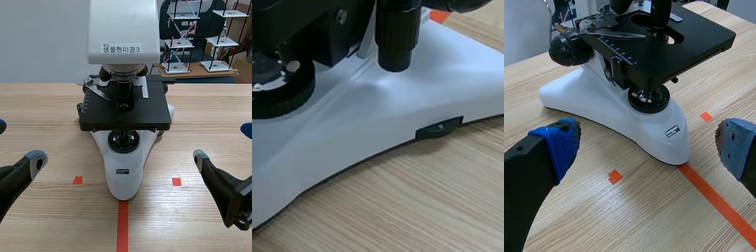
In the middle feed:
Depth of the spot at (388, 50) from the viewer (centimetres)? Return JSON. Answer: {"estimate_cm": 28.5}
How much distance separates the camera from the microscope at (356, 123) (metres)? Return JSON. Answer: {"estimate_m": 0.311}
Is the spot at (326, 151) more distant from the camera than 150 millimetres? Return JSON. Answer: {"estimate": true}
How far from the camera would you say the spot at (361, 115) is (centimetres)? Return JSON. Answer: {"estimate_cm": 31.3}
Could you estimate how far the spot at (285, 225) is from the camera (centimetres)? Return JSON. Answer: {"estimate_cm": 31.3}
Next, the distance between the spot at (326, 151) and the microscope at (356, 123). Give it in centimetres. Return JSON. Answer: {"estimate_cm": 2.8}
